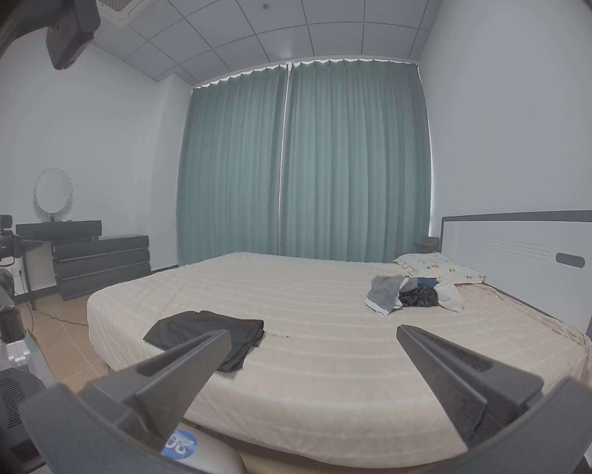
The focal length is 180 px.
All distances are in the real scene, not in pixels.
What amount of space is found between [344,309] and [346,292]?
19.1 centimetres

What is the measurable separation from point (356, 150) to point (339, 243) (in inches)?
40.76

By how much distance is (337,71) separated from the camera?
5.848 ft

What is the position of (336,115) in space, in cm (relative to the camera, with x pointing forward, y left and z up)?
(184.1, -44.9, 139.0)

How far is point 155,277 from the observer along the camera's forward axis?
88.3 cm

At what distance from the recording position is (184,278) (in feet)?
3.117

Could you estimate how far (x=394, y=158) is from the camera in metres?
1.732

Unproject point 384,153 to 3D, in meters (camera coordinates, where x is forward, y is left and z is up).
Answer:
(1.751, -0.947, 0.912)

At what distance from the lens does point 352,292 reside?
2.846 feet

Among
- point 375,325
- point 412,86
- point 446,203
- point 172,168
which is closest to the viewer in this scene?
point 375,325

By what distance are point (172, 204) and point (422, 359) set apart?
2984 mm

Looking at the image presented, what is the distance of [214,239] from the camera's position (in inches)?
92.08

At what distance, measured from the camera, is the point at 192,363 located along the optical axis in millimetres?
59

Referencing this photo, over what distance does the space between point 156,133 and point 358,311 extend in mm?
2990

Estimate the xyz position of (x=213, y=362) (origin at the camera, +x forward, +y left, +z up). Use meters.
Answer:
(0.075, 0.041, -0.060)

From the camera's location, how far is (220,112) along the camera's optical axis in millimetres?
2190

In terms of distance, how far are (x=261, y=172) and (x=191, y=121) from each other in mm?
1565

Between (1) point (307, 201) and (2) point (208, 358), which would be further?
(1) point (307, 201)

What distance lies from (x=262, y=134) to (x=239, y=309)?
2.083m

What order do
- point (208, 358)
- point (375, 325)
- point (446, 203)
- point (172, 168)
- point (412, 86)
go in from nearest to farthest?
point (208, 358) → point (375, 325) → point (446, 203) → point (412, 86) → point (172, 168)

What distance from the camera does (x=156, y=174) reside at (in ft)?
6.686

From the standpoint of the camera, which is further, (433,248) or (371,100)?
(371,100)

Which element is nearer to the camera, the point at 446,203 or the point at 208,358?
the point at 208,358
